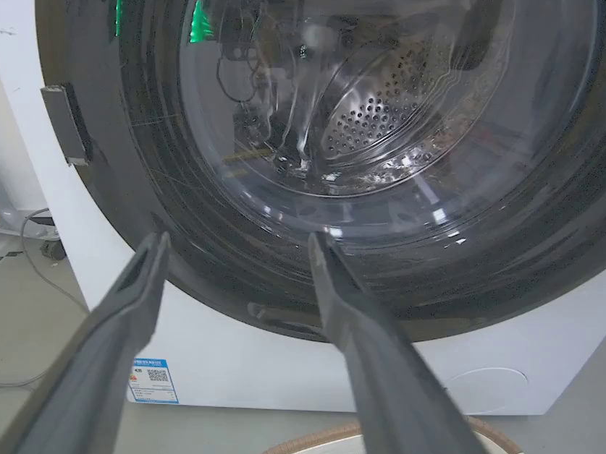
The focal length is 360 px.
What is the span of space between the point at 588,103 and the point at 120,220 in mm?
385

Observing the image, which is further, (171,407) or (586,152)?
(171,407)

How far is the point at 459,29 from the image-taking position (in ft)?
0.97

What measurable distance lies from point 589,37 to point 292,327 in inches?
13.38

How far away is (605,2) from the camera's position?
255 mm

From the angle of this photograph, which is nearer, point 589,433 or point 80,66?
point 80,66

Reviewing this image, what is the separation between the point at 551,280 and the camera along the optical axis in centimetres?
33.8

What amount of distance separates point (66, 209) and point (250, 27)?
24.2 centimetres

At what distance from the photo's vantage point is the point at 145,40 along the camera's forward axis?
24.0cm

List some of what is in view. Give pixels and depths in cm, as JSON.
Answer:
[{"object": "door", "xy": [386, 114], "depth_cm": 33.3}]

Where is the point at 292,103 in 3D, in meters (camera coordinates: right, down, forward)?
(-0.010, -0.110, 0.317)

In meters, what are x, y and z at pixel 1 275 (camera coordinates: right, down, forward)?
(-0.754, 0.126, 0.774)

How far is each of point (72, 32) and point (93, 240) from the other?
0.20 m

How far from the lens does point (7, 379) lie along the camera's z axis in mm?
549

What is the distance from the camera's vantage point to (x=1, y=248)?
0.85 metres

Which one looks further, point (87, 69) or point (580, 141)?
point (580, 141)

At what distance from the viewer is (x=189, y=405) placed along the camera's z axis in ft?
1.75

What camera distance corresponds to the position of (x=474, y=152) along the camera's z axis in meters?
0.34
